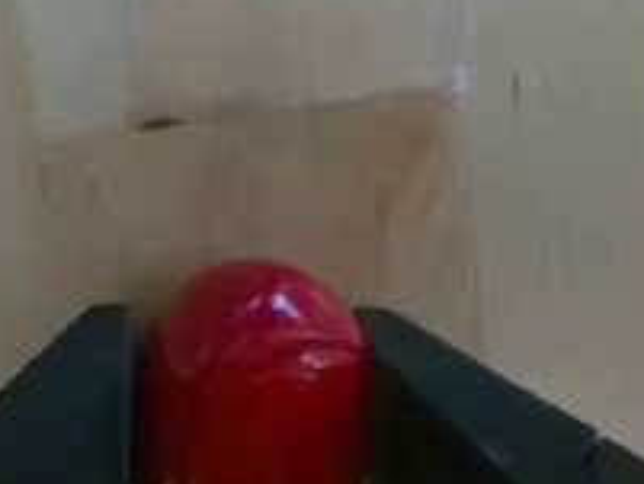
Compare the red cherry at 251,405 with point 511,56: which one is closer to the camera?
The red cherry at 251,405
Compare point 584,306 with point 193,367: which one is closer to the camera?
Point 193,367
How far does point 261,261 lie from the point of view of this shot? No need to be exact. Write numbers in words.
Ten centimetres
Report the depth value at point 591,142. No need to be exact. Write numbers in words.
Twelve centimetres
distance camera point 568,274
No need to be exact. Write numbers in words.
Twelve centimetres
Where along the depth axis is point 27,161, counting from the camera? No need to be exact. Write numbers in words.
Eleven centimetres
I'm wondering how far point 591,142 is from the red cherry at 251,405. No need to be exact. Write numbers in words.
Five centimetres
